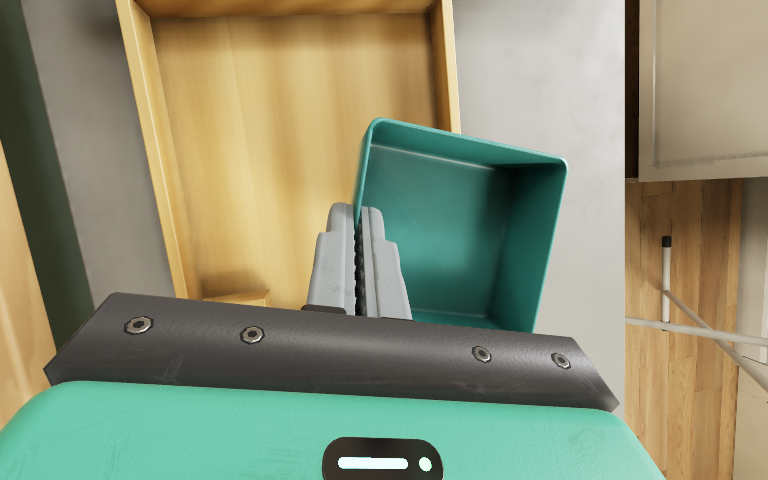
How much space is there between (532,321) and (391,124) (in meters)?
0.118

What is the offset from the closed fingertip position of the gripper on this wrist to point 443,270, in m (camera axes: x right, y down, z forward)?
(0.050, 0.027, 0.038)

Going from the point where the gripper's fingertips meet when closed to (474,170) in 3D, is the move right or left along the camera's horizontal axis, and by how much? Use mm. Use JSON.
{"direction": "right", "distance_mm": 68}

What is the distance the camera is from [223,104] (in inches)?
9.68

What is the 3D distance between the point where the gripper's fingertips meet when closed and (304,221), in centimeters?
11.4

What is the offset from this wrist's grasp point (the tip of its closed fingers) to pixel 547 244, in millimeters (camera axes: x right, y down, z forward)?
(96, 11, 3)

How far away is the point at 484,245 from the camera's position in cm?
20.4

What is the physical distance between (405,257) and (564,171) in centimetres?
9.3

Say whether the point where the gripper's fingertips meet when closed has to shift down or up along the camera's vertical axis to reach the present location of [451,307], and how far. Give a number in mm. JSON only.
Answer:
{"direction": "down", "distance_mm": 50}

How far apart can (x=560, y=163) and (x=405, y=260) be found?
0.094m

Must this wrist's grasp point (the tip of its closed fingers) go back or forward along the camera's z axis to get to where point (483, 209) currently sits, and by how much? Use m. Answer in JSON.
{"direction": "forward", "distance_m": 0.037}

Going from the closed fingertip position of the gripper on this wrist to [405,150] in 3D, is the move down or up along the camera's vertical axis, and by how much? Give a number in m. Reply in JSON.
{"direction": "up", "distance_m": 0.041}

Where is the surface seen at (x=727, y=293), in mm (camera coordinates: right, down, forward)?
(1430, 223, 1400)

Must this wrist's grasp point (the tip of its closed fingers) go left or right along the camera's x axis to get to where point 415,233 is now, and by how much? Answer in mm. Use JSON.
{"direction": "right", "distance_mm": 33}

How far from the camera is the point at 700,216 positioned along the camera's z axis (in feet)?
4.350

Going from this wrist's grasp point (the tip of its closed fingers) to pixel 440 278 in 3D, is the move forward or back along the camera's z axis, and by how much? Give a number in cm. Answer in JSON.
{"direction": "forward", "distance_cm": 3.8}

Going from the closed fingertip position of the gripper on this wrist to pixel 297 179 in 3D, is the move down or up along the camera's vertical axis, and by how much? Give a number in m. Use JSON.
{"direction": "up", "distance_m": 0.039}

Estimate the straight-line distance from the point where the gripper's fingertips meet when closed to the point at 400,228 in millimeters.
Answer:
38

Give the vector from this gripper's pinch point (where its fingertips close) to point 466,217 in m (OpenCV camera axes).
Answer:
(0.064, -0.005, 0.036)

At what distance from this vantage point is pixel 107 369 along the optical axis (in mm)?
56
